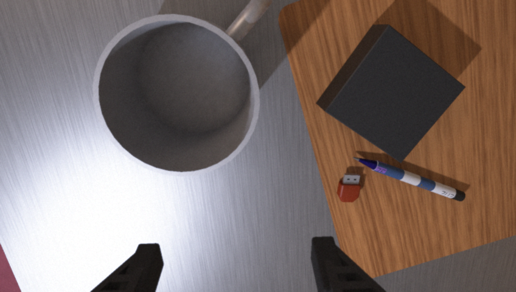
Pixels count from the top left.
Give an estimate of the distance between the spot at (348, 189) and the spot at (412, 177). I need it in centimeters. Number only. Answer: 6
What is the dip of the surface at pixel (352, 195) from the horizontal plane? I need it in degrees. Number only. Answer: 3
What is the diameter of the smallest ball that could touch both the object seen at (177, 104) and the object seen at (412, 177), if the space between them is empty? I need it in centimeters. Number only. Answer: 11
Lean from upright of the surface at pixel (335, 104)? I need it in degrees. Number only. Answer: 89
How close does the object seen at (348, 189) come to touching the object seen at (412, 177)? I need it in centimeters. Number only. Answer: 1
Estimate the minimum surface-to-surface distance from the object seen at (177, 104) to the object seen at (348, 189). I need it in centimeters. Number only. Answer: 11
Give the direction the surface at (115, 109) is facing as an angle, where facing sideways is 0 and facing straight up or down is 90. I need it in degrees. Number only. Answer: 0
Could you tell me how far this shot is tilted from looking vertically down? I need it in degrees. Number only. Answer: 21
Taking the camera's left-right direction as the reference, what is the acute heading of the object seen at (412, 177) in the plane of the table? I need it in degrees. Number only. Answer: 22
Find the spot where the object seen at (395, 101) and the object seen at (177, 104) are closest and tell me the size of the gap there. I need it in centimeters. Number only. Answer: 6
